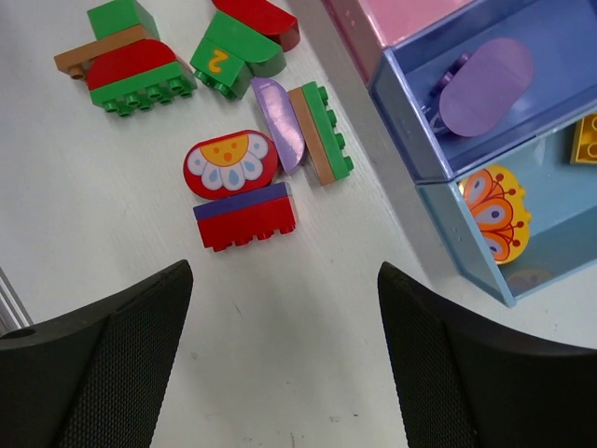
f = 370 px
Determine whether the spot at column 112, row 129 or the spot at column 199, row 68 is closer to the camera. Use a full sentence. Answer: When the spot at column 112, row 129 and the spot at column 199, row 68 are compared by distance to the camera, the closer is the spot at column 199, row 68.
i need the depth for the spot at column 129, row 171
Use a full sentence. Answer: Seen from the camera, the spot at column 129, row 171 lies at a depth of 27.6 cm.
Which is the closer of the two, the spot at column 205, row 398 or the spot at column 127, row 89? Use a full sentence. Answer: Of the spot at column 205, row 398 and the spot at column 127, row 89, the shallower in depth is the spot at column 127, row 89.
